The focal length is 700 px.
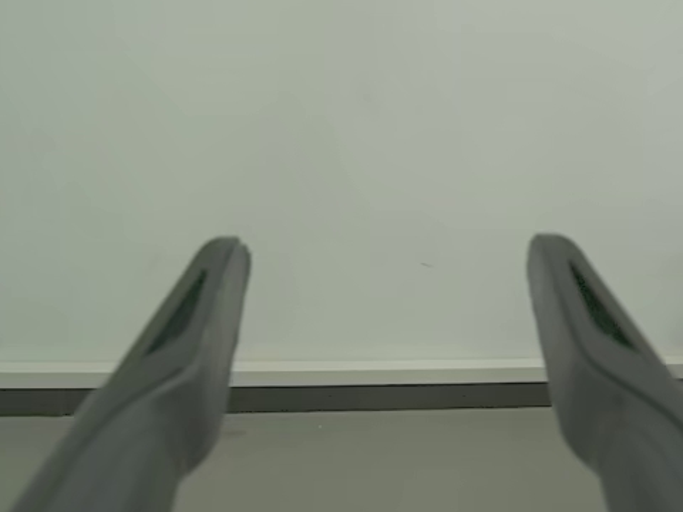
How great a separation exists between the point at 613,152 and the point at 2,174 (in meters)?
0.577

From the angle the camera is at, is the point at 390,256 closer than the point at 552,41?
No

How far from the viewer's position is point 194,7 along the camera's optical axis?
569mm

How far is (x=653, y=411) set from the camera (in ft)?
0.240

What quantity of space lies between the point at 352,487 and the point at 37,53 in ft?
1.677

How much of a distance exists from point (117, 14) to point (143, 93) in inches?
2.72

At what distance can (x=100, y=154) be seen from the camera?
2.066 feet

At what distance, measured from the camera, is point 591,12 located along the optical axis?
1.948ft

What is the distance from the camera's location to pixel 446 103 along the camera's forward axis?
63.0 cm

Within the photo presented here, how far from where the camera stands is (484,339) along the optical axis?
2.575 feet

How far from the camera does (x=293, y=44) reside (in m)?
0.591

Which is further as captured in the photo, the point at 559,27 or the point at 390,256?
the point at 390,256

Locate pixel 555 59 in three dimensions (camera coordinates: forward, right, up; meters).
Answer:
(0.615, 0.196, 0.180)

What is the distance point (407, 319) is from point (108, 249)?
1.035ft

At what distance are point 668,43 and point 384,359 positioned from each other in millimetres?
436

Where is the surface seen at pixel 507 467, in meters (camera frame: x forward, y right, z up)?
(0.765, 0.181, -0.228)

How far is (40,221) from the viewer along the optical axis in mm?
660

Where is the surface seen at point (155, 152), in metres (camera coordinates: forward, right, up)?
(0.634, -0.168, 0.095)

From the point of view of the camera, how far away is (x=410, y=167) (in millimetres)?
662

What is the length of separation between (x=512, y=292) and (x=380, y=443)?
22.2cm

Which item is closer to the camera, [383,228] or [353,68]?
[353,68]
